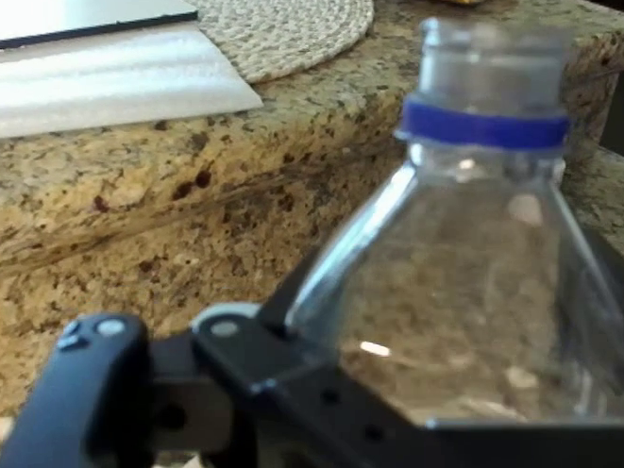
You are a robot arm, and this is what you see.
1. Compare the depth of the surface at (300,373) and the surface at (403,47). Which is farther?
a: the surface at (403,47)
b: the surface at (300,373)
a
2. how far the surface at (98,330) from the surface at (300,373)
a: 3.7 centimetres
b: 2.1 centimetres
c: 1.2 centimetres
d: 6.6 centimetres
a
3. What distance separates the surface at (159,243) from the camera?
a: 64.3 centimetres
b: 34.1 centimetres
b
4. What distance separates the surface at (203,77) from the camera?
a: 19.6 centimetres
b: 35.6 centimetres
b
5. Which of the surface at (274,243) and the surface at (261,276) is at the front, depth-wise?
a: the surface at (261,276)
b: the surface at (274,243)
a
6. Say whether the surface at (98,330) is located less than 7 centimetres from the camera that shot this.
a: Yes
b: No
b
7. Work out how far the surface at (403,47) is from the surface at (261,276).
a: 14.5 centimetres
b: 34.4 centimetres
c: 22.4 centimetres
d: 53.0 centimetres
b
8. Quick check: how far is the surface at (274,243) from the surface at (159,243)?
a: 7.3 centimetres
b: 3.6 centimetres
a
